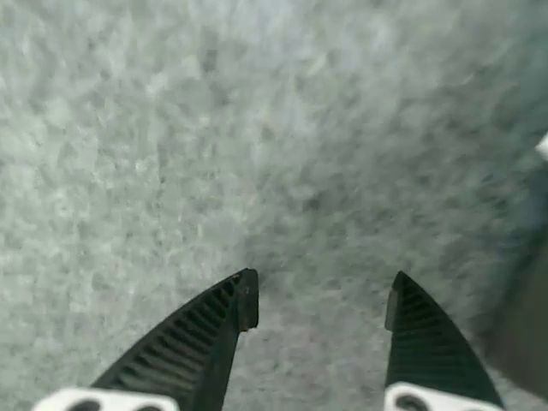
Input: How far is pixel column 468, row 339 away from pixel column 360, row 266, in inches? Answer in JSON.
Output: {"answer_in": 2.0}
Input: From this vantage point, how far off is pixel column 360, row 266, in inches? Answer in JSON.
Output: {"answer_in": 4.9}
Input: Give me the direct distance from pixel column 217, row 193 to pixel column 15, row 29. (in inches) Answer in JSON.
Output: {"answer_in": 2.6}
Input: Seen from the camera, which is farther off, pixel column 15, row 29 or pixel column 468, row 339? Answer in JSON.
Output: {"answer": "pixel column 468, row 339"}
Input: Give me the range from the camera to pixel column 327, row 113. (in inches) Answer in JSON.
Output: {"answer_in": 4.3}
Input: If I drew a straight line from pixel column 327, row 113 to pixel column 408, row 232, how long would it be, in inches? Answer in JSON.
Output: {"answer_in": 1.8}
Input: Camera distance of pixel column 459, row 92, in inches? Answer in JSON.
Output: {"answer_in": 4.2}
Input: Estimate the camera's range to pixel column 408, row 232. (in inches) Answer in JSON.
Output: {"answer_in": 4.8}
